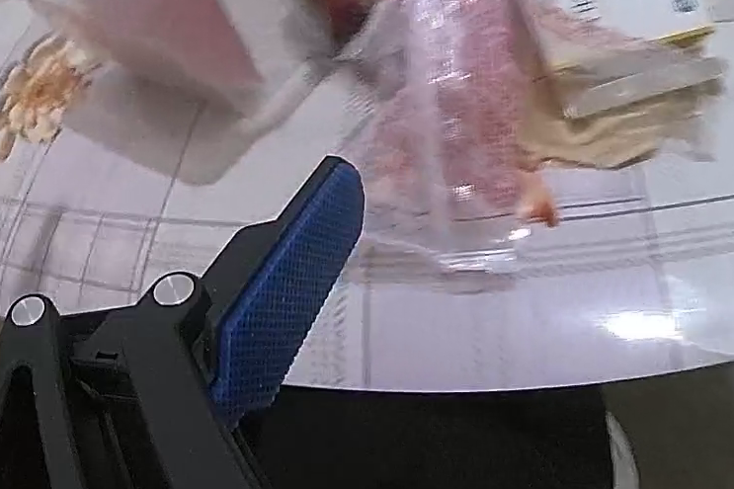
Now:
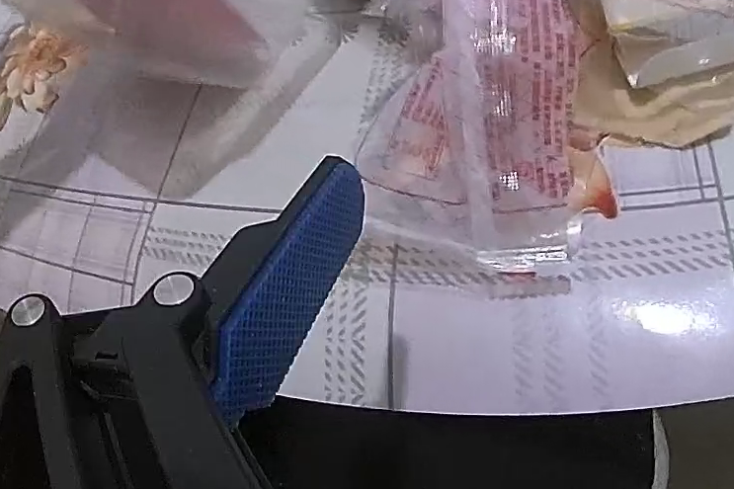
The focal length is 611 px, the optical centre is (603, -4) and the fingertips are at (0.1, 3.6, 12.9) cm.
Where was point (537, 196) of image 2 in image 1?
[489, 206]
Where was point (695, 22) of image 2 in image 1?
[621, 62]
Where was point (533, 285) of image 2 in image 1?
[486, 281]
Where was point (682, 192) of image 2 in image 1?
[613, 204]
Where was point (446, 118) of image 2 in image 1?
[410, 142]
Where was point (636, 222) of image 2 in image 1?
[574, 230]
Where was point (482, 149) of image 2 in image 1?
[441, 168]
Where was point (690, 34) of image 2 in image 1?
[617, 72]
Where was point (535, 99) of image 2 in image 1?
[485, 126]
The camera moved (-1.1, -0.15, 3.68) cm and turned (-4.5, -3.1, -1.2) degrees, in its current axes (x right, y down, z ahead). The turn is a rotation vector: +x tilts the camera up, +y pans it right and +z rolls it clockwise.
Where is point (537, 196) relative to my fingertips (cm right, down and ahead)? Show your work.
Same point in image 1: (489, 206)
Lens distortion: too large to triangulate
Estimated depth ≈ 16.4 cm
Right of the camera ≈ -1.8 cm
Down from the camera ≈ 5.6 cm
Offset = (right, down, depth) - fingertips = (-1.8, 5.6, 16.4) - (0.1, 3.6, 12.9) = (-1.9, 2.0, 3.5) cm
Is that point where the fingertips would close? no
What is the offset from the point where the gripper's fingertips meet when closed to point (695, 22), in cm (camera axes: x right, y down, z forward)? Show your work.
Same point in image 1: (621, 62)
Lens distortion: small
Without the rotation = (621, 62) rotated by (4.5, 3.1, 1.2) degrees = (653, 15)
Shift in x = 653 - 695 = -42 px
Pixels from centre = 653 - 603 = 50 px
Depth = (focal length × move right - pixels from centre × move ahead) / shift = (611 × (-1.1) - 50 × 3.68) / (-42) = (-672.1 - 184) / (-42) = -856.1 / (-42) = 20.4 cm
Right of the camera = (x - centre x) × depth / focal length = (695 - 603) × 20.4 / 611 = 3.1 cm
Down from the camera = (y - centre y) × depth / focal length = (22 - (-4)) × 20.4 / 611 = 0.9 cm
Offset = (right, down, depth) - fingertips = (3.1, 0.9, 20.4) - (0.1, 3.6, 12.9) = (3.0, -2.7, 7.5) cm
Is that point where the fingertips would close? no
